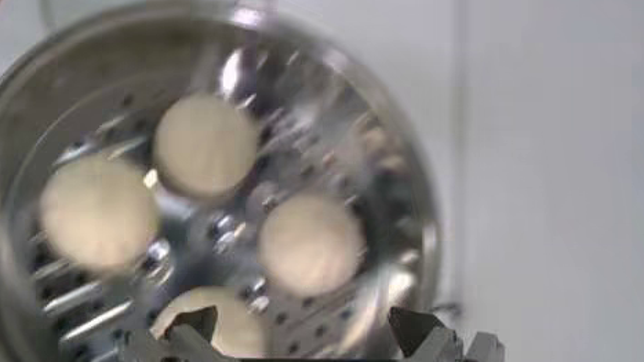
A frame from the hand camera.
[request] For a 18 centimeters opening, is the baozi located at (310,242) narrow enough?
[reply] yep
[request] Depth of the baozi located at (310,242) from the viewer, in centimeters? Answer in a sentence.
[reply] Measured from the camera, the baozi located at (310,242) is 31.0 centimeters away.
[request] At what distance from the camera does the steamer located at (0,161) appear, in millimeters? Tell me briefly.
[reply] The depth of the steamer located at (0,161) is 281 millimeters.
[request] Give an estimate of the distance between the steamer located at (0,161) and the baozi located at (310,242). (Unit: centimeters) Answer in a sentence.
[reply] The estimated distance from the baozi located at (310,242) to the steamer located at (0,161) is 20.5 centimeters.
